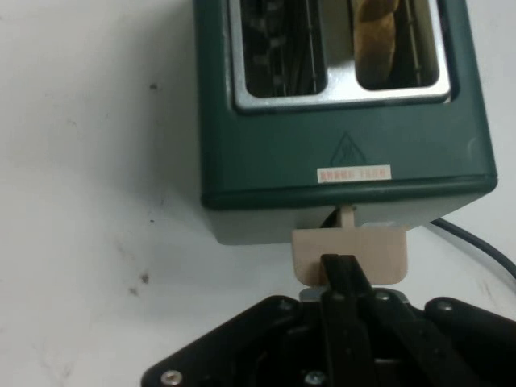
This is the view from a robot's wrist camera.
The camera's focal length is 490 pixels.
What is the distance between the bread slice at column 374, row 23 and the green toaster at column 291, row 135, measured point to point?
The real-world distance between the bread slice at column 374, row 23 and the green toaster at column 291, row 135 is approximately 0.056 metres.
